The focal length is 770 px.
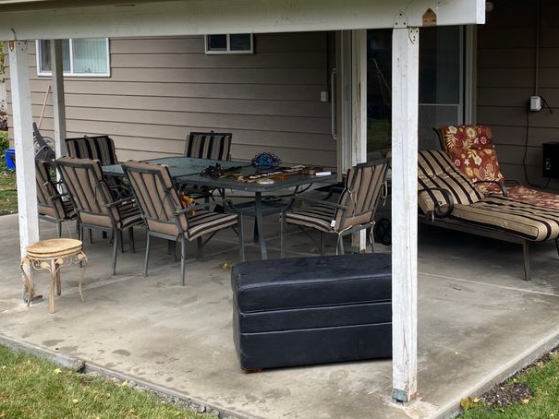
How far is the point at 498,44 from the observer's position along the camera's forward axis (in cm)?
758

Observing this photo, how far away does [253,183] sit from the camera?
611cm

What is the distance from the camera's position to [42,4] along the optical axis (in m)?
4.87

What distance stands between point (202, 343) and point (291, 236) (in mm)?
2876

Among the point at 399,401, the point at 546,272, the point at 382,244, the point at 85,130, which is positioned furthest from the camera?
the point at 85,130

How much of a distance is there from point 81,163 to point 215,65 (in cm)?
417

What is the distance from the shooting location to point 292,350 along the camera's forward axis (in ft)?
13.3

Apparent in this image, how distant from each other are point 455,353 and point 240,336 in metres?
1.17

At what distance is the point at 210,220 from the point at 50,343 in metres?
1.62

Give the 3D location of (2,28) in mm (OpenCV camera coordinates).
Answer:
(-1908, -1261, 5457)

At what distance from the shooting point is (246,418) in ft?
11.8

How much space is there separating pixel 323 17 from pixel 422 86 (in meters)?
4.67

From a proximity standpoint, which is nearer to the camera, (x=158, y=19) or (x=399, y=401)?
(x=399, y=401)

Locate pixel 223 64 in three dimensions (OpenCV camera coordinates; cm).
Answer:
(-70, -184, 974)

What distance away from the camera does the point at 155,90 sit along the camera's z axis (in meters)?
10.6

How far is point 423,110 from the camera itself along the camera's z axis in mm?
8065

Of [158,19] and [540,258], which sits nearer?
[158,19]

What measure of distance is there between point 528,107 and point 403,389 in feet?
15.4

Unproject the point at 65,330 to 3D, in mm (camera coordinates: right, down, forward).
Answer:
(-1301, 736, 4897)

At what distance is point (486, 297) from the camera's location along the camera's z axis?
514 cm

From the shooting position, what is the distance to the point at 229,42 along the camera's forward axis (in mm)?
9641

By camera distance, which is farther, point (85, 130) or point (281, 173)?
point (85, 130)

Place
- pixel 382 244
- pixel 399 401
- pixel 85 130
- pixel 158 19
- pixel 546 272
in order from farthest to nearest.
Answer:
pixel 85 130 > pixel 382 244 > pixel 546 272 > pixel 158 19 > pixel 399 401
